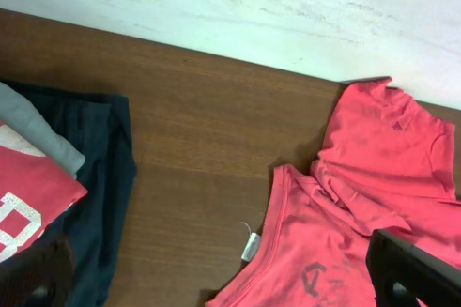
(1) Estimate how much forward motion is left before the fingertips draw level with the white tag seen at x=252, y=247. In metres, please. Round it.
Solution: 0.19 metres.
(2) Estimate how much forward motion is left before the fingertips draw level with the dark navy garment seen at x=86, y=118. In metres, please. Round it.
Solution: 0.19 metres.
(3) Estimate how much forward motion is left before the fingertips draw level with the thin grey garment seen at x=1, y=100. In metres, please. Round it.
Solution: 0.16 metres.
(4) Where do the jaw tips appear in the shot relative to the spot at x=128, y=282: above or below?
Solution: In the shot, the jaw tips are above the spot at x=128, y=282.
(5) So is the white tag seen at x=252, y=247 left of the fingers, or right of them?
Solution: The answer is right.
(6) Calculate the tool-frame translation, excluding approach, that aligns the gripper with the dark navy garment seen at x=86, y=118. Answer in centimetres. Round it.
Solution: Shift 13 centimetres to the left and 4 centimetres down.
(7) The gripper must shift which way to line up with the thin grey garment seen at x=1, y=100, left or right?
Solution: Pretty sure it's left.
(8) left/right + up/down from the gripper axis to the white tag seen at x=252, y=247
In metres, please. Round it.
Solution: The sideways and vertical offset from the gripper's axis to the white tag seen at x=252, y=247 is 0.03 metres to the right and 0.19 metres down.
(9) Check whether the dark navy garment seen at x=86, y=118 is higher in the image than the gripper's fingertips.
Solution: Yes.
